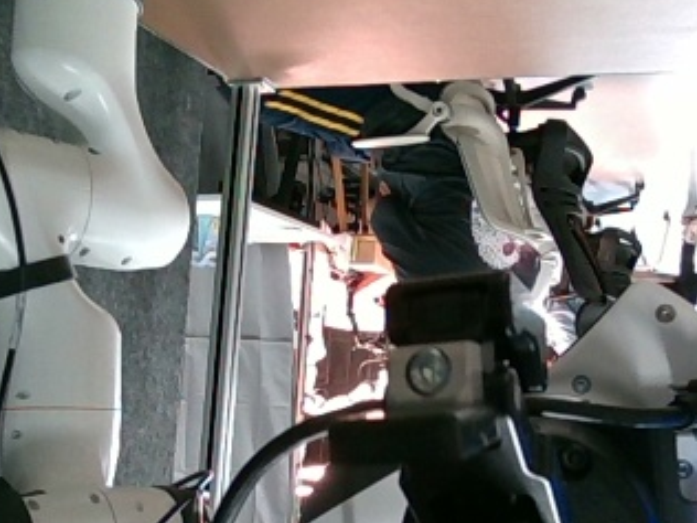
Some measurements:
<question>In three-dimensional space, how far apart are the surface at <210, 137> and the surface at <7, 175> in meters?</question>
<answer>0.976 metres</answer>
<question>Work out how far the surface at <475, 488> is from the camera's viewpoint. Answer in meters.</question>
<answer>0.233 metres</answer>
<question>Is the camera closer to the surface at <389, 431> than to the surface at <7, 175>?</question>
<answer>Yes</answer>
